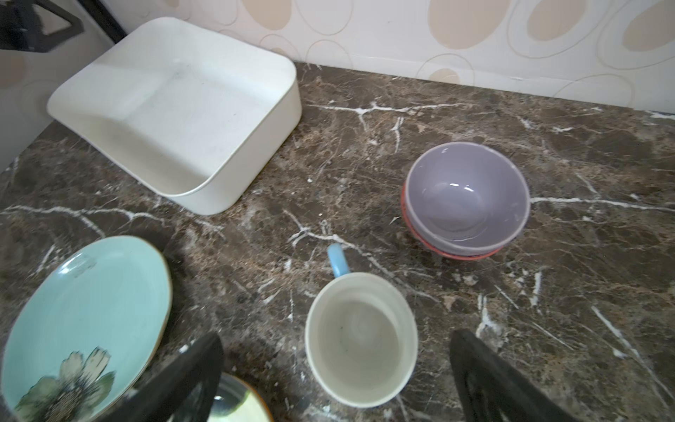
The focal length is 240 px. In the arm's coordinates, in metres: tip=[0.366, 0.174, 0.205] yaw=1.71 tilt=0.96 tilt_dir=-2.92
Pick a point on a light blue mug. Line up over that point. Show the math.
Light blue mug: at (359, 328)
Going straight down, the gripper lands at: (353, 342)
Error right in the picture ≈ 0.007 m
Error up in the picture ≈ 0.013 m
Picture right, in the arm's axes = (cos(yaw), sin(yaw)) = (cos(1.71), sin(1.71)) = (-0.139, 0.990)
Picture up, in the arm's axes = (-sin(yaw), cos(yaw)) = (-0.990, -0.139)
Move = error right × picture right + error up × picture up = 0.007 × (-0.139, 0.990) + 0.013 × (-0.990, -0.139) = (-0.014, 0.005) m
Target = tip + move = (0.366, 0.174) + (-0.014, 0.005) = (0.352, 0.179) m
Distance to move = √((-0.014)² + 0.005²) = 0.015 m
Lined up already (within 0.02 m)? 0.015 < 0.02, so yes
